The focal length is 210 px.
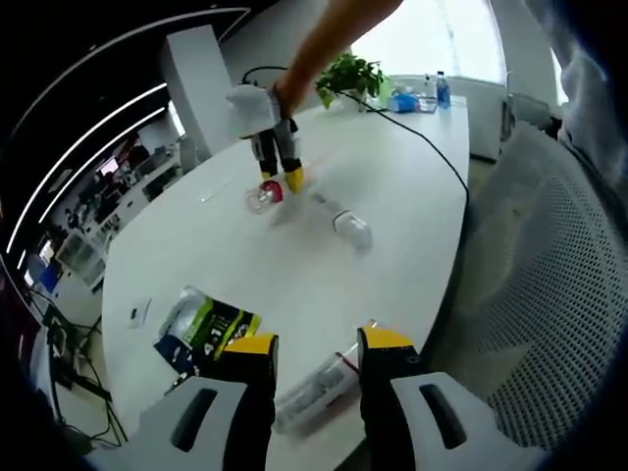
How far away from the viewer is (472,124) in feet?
4.625

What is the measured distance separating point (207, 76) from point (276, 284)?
10.255 ft

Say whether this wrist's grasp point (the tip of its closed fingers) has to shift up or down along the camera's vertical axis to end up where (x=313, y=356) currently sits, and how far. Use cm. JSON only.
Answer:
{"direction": "down", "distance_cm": 5.9}

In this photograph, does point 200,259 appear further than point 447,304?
Yes

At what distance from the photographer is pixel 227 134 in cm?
247.2

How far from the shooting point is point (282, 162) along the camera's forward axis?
0.316m

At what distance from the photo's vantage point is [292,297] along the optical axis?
22.1 cm

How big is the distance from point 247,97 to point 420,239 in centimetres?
28.5

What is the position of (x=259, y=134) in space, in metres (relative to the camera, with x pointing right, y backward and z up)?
(-0.097, -0.308, 0.167)

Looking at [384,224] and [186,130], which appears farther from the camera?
[186,130]

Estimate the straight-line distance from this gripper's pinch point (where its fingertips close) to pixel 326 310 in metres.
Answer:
0.081

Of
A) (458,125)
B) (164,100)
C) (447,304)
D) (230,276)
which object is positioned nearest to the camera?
(447,304)

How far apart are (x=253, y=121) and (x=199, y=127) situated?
2698 mm

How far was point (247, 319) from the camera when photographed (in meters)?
0.209

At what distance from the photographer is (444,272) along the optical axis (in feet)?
0.634

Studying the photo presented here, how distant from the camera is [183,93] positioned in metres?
1.801

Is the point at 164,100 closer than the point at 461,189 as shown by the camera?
No

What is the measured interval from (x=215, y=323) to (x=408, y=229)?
269mm

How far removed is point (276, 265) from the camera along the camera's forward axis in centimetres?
26.4

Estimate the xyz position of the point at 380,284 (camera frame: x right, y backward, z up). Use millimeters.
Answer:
(65, -207, -51)

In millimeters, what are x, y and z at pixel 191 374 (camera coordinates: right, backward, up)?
(-142, -163, -157)

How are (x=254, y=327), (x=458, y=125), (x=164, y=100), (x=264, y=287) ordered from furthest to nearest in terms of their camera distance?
1. (x=164, y=100)
2. (x=458, y=125)
3. (x=264, y=287)
4. (x=254, y=327)

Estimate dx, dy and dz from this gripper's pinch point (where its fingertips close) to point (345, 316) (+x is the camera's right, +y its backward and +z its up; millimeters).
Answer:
(30, -66, -28)

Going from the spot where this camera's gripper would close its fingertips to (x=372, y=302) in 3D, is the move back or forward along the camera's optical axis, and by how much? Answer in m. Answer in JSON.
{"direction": "forward", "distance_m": 0.069}

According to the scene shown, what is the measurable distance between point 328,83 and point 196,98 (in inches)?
86.82

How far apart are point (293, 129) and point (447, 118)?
0.725 metres

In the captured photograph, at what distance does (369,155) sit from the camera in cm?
45.5
